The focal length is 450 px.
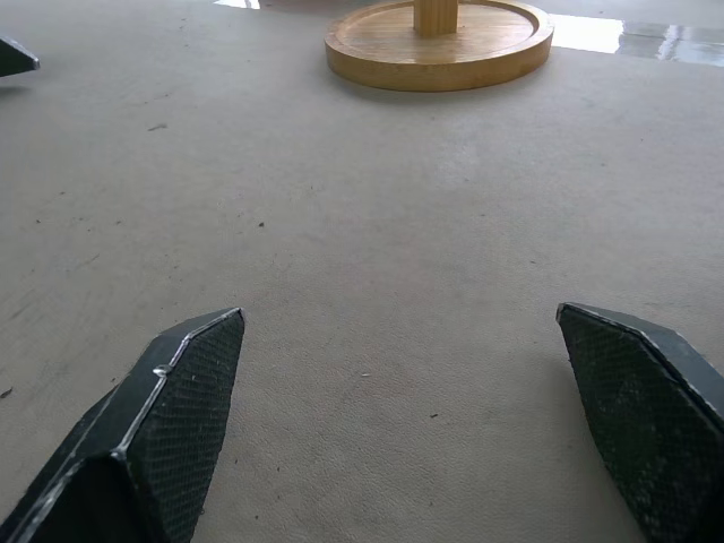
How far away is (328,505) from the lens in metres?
0.09

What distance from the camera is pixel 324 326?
0.12 meters

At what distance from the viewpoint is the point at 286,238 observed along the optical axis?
145 millimetres

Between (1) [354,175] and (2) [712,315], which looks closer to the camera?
(2) [712,315]

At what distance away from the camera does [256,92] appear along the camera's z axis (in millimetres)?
232

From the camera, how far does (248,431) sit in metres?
0.10

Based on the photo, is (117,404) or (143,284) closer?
(117,404)

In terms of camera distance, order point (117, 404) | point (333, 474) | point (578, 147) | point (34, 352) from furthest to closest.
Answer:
point (578, 147) > point (34, 352) > point (333, 474) > point (117, 404)

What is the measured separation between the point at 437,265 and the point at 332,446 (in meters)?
0.06

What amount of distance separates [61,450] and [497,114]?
190mm

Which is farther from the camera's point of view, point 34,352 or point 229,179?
point 229,179

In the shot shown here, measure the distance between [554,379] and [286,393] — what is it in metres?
0.06

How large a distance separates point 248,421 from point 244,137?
13.7cm

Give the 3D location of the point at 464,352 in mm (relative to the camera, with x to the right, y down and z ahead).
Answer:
(26, 20, 108)

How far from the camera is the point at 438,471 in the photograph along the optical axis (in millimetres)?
88

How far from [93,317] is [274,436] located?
68 millimetres

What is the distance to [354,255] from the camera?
13.5 centimetres

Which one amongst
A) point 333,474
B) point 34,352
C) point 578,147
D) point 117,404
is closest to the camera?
point 117,404

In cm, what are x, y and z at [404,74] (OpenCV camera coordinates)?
(2.3, -9.5, 21.3)

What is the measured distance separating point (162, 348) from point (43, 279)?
0.314ft

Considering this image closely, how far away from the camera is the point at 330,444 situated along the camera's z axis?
0.10 meters

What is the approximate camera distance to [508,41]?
21.8 centimetres

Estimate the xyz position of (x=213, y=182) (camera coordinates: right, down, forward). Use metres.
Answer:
(-0.055, -0.034, 0.173)
